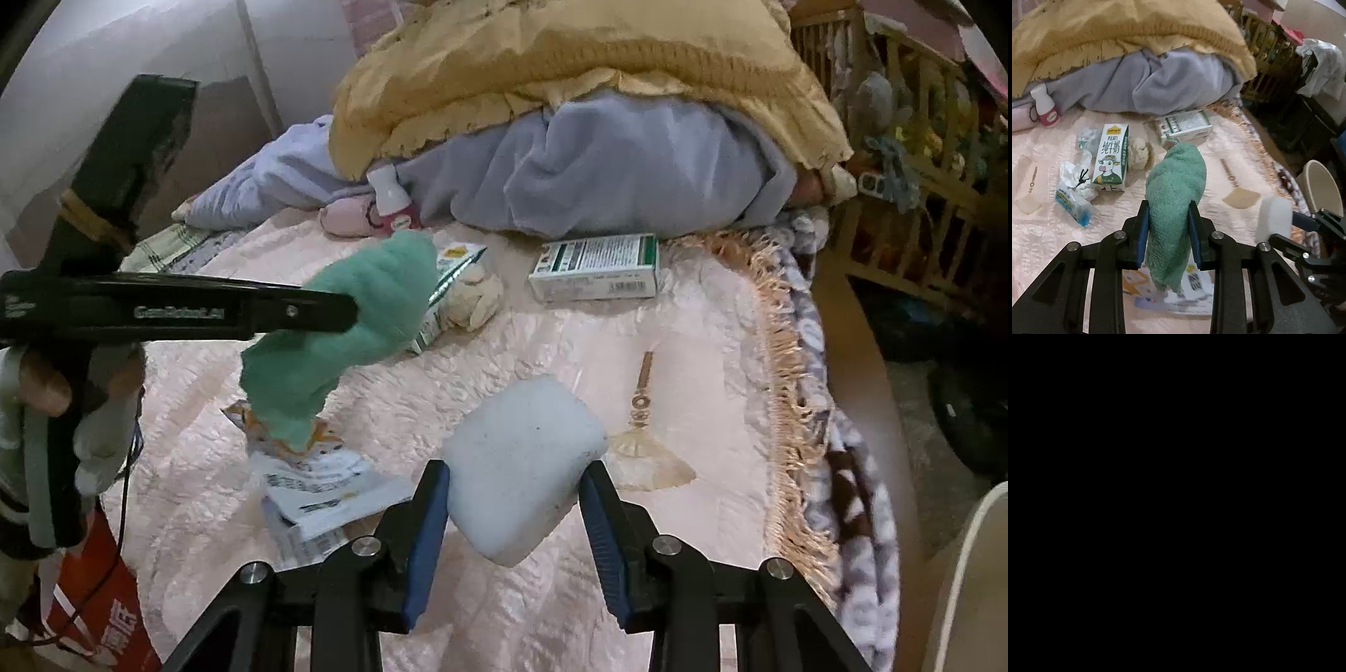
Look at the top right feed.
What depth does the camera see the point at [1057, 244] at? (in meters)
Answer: Measured from the camera, the point at [1057, 244] is 0.165 meters away.
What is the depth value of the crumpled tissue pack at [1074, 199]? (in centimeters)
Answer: From the lens, the crumpled tissue pack at [1074, 199] is about 18.6 centimeters away.
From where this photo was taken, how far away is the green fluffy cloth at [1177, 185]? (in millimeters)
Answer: The estimated depth of the green fluffy cloth at [1177, 185] from the camera is 115 millimeters.
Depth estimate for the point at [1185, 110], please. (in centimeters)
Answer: The z-distance from the camera to the point at [1185, 110] is 30.8 centimeters.
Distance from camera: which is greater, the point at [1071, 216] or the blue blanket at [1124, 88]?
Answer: Between the point at [1071, 216] and the blue blanket at [1124, 88], the object deeper in the scene is the blue blanket at [1124, 88].
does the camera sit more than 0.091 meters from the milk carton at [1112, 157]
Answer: yes
